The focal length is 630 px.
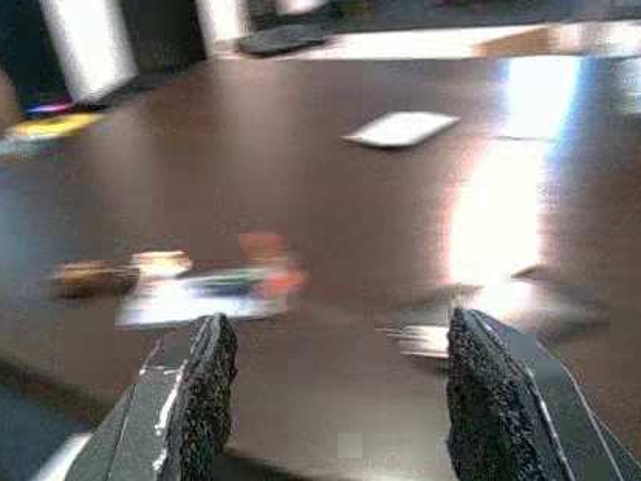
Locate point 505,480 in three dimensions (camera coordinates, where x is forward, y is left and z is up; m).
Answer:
(0.080, -0.023, -0.030)

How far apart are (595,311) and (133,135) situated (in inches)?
24.36

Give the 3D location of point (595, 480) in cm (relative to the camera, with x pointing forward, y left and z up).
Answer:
(7.2, -3.0, -2.7)

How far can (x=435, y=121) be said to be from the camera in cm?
64.3

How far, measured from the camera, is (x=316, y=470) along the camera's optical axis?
10.79 inches

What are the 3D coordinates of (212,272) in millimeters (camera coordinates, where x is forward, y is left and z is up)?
(420, 73, -22)

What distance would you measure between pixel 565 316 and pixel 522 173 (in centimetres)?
18.6

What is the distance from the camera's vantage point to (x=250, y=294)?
1.291 ft

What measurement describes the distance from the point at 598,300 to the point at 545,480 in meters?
0.31

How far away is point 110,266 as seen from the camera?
0.45 metres

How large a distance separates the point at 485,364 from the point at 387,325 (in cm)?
26.2

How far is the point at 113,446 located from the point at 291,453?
0.22 m

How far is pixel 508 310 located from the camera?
353 mm

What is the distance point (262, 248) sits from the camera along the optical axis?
0.44m

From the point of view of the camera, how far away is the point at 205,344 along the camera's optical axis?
0.10m

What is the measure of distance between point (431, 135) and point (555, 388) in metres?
0.54

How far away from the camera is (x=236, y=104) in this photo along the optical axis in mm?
828

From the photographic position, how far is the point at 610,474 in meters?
0.07
